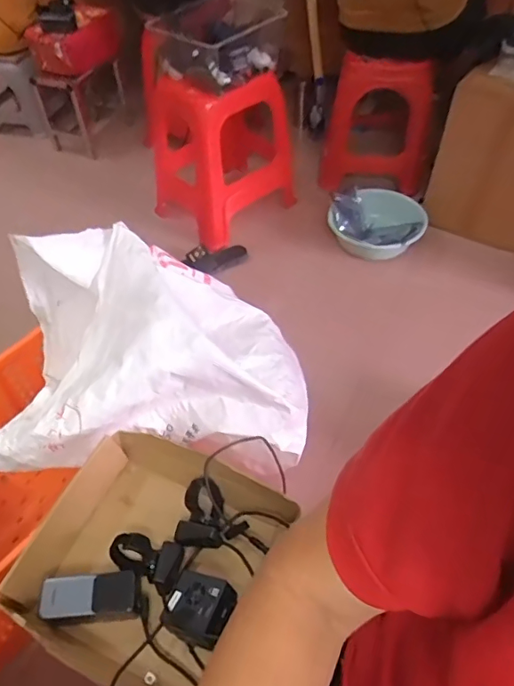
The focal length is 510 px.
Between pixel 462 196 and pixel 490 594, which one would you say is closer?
pixel 490 594

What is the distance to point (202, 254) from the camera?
156.9 centimetres

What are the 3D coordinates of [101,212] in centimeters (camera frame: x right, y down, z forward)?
(-51.6, -43.2, 167.1)

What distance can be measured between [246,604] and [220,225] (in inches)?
57.18

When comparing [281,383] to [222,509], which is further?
[281,383]

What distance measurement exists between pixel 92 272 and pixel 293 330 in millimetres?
772

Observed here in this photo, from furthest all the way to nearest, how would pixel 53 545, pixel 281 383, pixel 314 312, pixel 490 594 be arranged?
1. pixel 314 312
2. pixel 281 383
3. pixel 53 545
4. pixel 490 594

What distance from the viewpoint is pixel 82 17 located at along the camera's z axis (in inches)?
76.73

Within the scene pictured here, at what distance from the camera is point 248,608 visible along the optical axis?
1.013 ft

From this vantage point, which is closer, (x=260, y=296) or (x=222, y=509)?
(x=222, y=509)

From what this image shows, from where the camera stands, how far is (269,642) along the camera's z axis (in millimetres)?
297

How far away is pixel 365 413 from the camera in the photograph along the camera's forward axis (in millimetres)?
1346

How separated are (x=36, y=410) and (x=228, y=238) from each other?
39.38 inches

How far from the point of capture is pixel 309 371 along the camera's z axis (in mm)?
1409

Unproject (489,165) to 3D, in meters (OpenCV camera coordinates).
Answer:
(0.684, -0.524, 1.576)

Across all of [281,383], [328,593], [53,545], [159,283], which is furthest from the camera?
[281,383]

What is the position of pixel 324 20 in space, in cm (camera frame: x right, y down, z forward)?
(21.1, -102.8, 168.1)

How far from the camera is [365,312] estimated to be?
153.3cm

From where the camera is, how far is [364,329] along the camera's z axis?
1522mm

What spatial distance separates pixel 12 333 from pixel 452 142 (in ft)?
5.223

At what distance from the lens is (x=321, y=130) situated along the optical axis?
2.106m

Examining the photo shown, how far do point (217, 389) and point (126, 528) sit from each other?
261 mm

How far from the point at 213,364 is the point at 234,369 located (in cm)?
4.0
